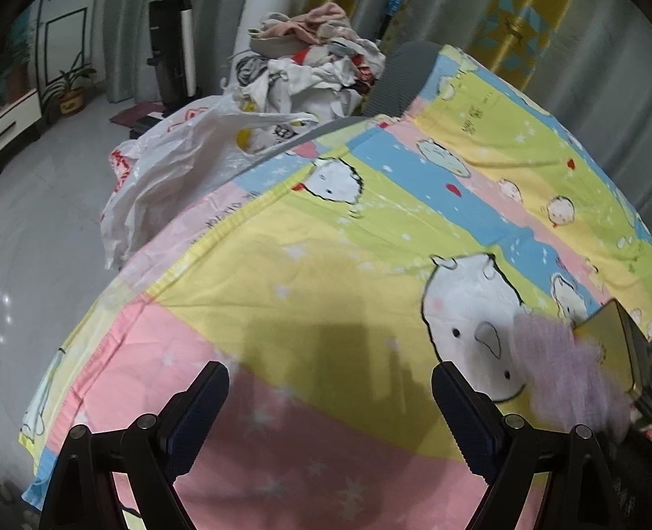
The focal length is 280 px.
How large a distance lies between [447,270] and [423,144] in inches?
10.59

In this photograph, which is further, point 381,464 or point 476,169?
point 476,169

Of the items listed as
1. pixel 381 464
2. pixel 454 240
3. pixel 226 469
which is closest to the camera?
pixel 226 469

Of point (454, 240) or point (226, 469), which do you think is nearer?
point (226, 469)

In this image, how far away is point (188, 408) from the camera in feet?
0.236

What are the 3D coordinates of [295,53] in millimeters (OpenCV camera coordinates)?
(-59, -402, 409)

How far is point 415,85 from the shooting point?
43.2 centimetres

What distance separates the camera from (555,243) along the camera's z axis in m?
0.375

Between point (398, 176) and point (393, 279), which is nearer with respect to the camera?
point (393, 279)

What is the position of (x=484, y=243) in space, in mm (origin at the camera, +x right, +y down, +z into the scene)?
(183, -29, 282)

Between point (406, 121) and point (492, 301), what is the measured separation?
0.362 m

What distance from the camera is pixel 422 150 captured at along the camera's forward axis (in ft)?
1.244

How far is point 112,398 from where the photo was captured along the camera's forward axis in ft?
0.331

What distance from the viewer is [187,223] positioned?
0.183 m

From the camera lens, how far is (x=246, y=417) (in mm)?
119

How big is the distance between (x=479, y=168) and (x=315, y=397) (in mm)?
519

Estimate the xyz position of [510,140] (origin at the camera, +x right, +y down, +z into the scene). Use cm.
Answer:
(35.5, -25.3, 41.3)

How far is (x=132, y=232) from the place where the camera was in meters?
0.371

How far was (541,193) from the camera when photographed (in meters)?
0.429

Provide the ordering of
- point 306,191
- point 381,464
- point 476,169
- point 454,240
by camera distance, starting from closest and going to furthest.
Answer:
point 381,464, point 306,191, point 454,240, point 476,169

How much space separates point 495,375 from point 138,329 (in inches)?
10.16

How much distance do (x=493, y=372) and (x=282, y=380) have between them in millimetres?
169

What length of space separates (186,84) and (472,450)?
1.233 metres
